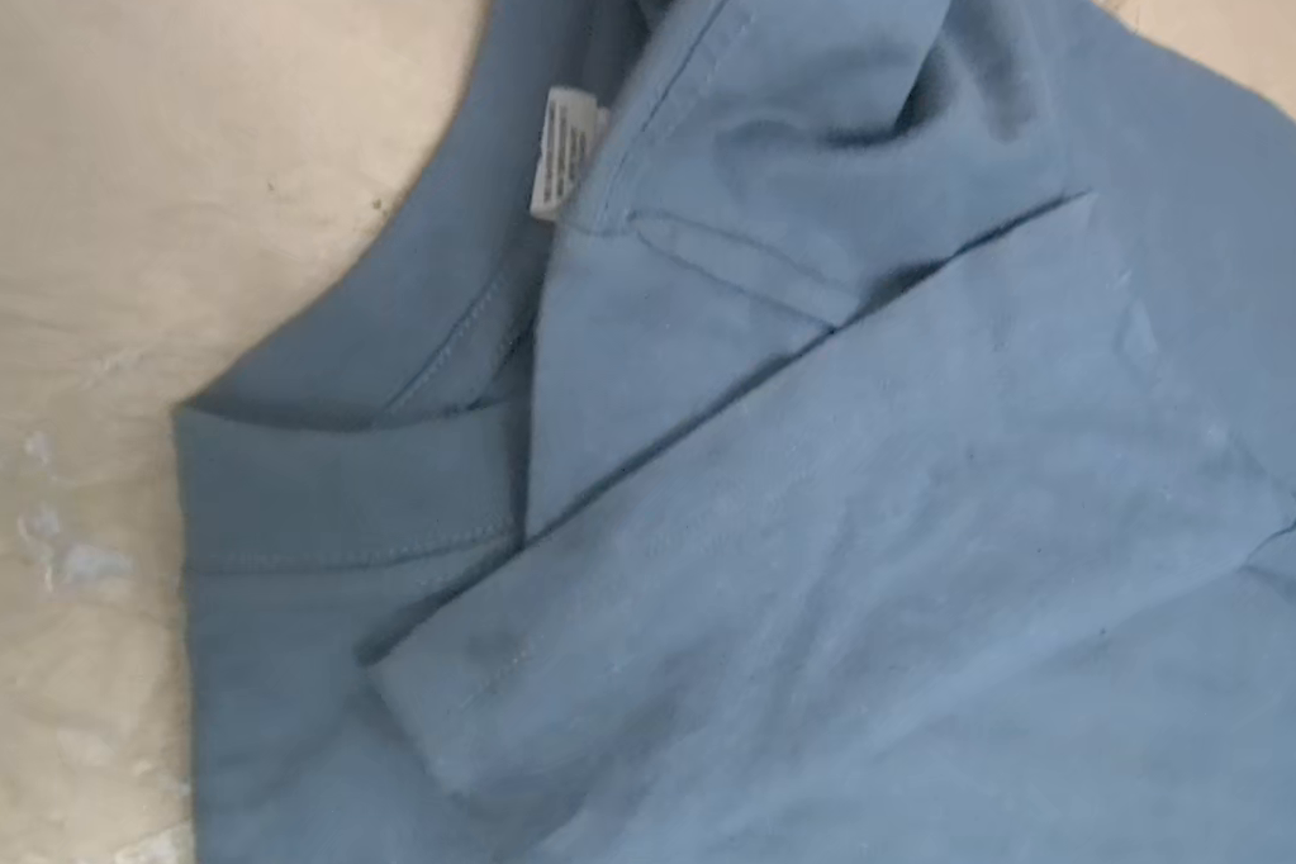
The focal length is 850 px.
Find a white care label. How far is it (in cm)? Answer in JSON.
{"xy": [573, 118], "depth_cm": 18.0}
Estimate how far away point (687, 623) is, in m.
0.186
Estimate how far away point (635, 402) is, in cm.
18.3
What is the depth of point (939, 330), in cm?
21.6
